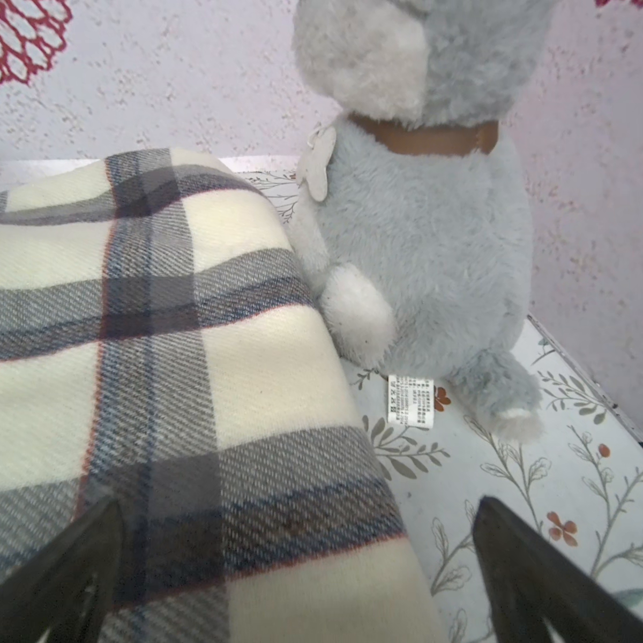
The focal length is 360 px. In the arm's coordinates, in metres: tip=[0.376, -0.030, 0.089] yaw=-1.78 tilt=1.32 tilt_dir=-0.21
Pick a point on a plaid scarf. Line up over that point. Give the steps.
Plaid scarf: at (68, 345)
Going straight down, the gripper lands at: (297, 583)
Error right in the picture ≈ -0.125 m
Error up in the picture ≈ 0.096 m
Picture right, in the arm's axes = (cos(yaw), sin(yaw)) = (cos(-1.78), sin(-1.78)) = (-0.208, -0.978)
Picture up, in the arm's axes = (-sin(yaw), cos(yaw)) = (0.978, -0.208)
Move = error right × picture right + error up × picture up = -0.125 × (-0.208, -0.978) + 0.096 × (0.978, -0.208) = (0.120, 0.102) m
New position = tip + move = (0.376, -0.030) + (0.120, 0.102) = (0.496, 0.072) m
Distance to move = √(0.120² + 0.102²) = 0.157 m
Lined up before moving (within 0.02 m)? 0.157 ≥ 0.02, so no
